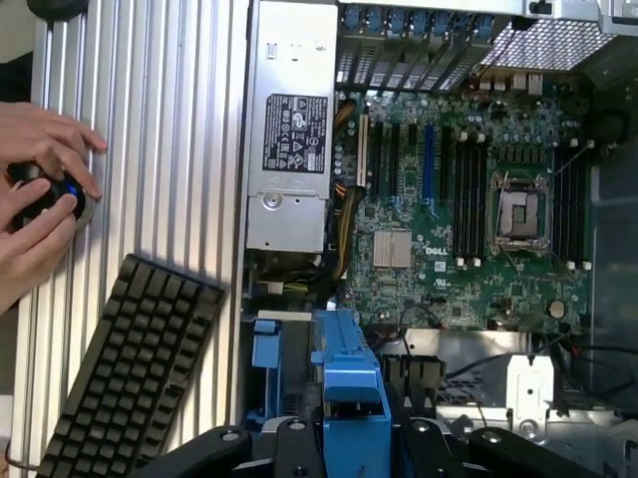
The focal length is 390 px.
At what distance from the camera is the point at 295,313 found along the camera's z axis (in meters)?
0.327

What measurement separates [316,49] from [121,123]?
0.287 m

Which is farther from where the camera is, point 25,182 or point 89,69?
point 89,69

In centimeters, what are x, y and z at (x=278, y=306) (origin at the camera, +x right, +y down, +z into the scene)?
(-3.8, 6.1, 38.1)

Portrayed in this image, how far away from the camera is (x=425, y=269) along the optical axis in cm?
46.9

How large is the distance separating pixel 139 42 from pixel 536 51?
0.459 m

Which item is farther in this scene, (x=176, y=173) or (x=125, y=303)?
(x=176, y=173)

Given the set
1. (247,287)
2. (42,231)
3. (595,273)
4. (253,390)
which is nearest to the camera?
(247,287)

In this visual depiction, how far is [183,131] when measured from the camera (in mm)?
481

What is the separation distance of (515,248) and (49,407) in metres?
0.597

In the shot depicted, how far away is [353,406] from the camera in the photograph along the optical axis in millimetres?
110

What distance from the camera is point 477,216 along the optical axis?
472 mm

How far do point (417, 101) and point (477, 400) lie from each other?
0.349 m

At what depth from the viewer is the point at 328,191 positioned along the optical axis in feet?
1.052

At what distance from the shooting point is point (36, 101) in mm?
481

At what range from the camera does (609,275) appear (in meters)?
0.452

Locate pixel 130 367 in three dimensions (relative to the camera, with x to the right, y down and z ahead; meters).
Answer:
(-0.213, 0.141, 0.441)

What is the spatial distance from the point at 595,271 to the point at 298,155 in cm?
40.1

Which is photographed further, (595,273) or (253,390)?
(595,273)

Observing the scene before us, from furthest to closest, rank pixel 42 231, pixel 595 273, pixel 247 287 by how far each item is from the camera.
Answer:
pixel 595 273
pixel 42 231
pixel 247 287

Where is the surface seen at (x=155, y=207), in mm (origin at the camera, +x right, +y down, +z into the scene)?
(-200, -44, 479)

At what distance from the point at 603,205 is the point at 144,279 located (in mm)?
548

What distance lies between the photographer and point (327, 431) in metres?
0.101
